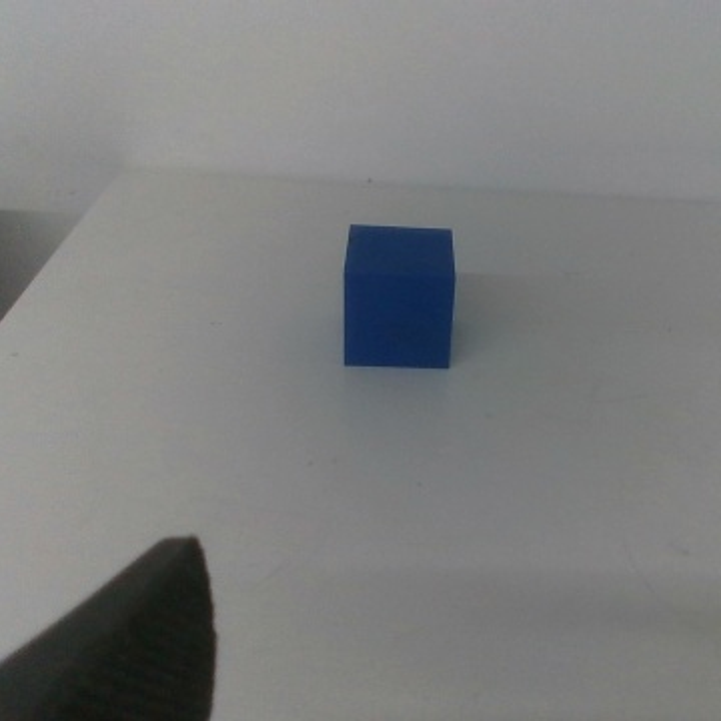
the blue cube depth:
414 mm
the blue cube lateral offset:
Left by 32 mm
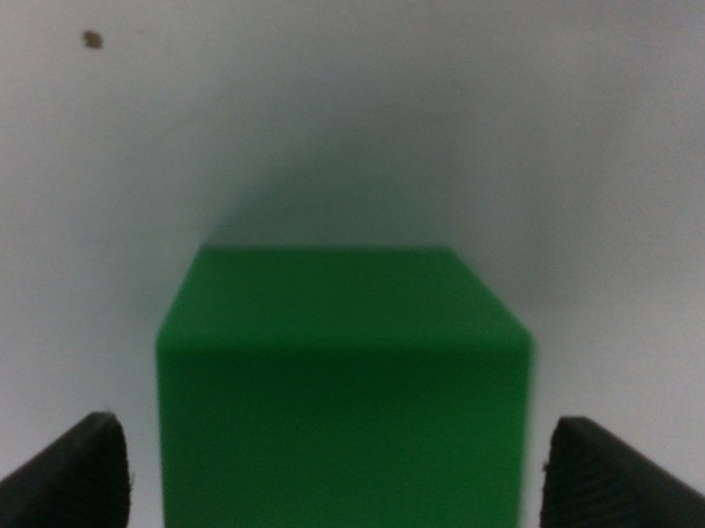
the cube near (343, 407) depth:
107 mm
